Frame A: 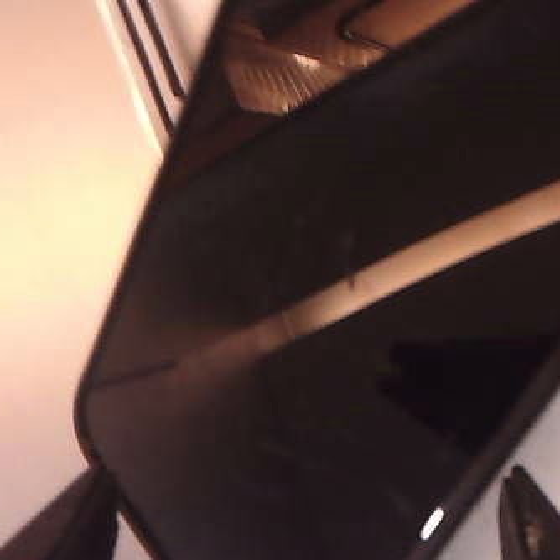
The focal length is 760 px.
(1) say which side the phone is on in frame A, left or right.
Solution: right
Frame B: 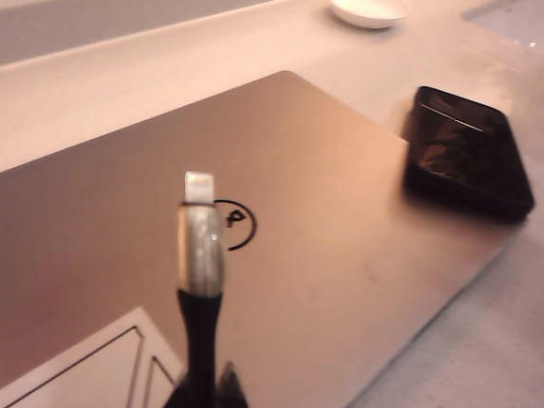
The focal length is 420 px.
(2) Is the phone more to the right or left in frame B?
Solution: right
